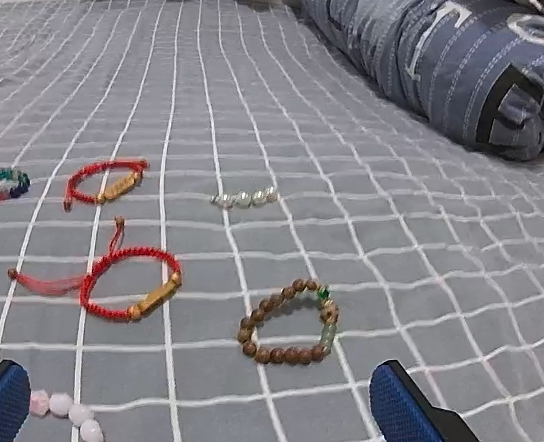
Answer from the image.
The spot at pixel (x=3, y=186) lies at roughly 317mm from the camera.
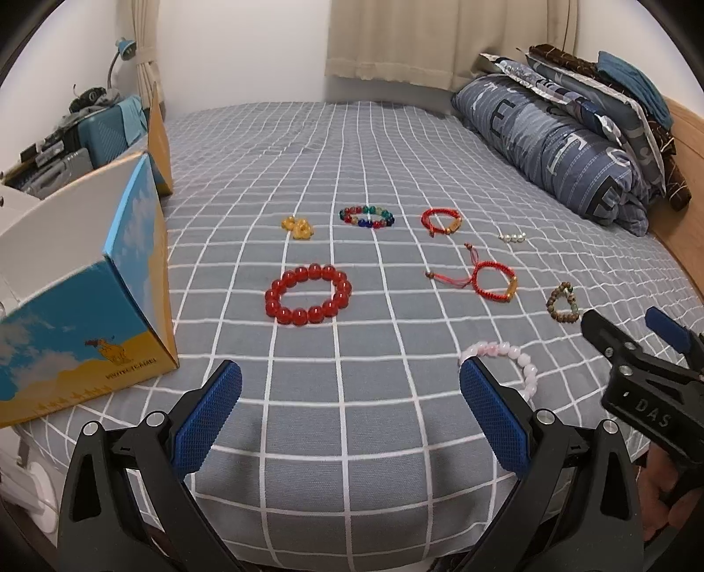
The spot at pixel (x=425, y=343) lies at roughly 211mm from the camera.
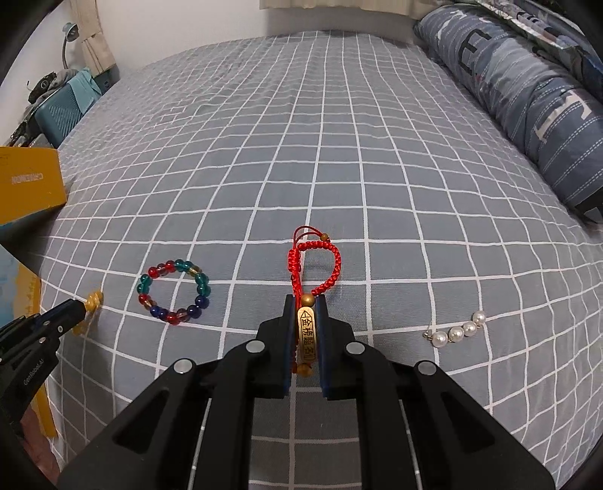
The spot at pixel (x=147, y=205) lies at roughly 221mm from the camera.
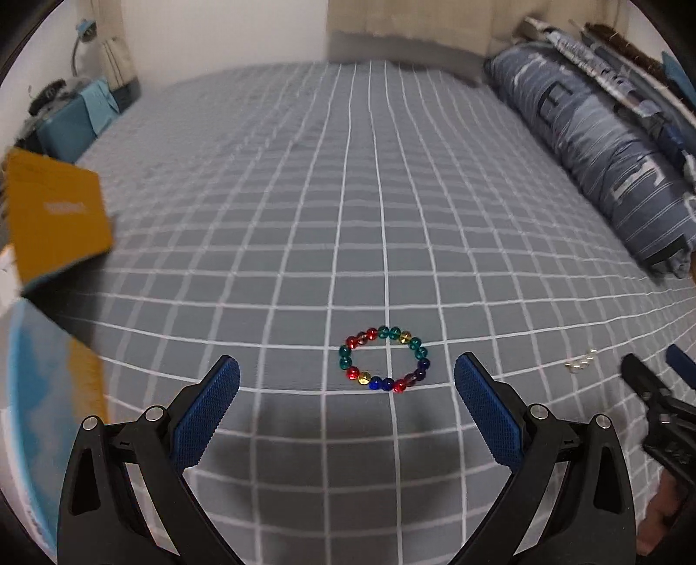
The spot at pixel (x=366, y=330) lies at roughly 219mm from the camera.
